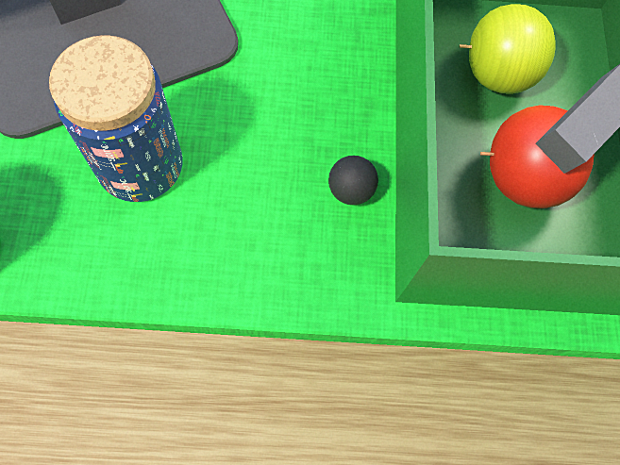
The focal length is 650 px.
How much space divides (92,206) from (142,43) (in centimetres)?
15.2

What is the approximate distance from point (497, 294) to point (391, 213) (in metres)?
0.110

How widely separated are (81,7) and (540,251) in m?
0.438

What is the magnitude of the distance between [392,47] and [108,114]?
287 millimetres

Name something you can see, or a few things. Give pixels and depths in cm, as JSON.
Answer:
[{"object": "block", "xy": [594, 117], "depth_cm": 44.5}, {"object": "jar", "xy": [117, 116], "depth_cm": 40.5}, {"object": "ball", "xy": [353, 180], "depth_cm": 49.9}]

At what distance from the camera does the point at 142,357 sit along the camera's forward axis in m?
1.228

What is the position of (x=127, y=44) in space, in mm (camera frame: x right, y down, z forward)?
(-119, -122, 421)

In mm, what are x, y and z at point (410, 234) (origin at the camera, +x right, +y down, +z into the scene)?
(71, 1, 459)

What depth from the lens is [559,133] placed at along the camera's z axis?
43.7 cm

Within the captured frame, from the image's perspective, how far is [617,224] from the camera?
1.755 ft

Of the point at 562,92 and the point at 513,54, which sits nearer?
the point at 513,54

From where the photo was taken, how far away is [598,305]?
48.6 cm

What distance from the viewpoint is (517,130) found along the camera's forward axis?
0.483 metres

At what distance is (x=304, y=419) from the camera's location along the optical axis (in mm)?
1204

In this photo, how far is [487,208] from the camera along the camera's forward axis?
0.534m

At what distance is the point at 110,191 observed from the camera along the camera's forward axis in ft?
1.677
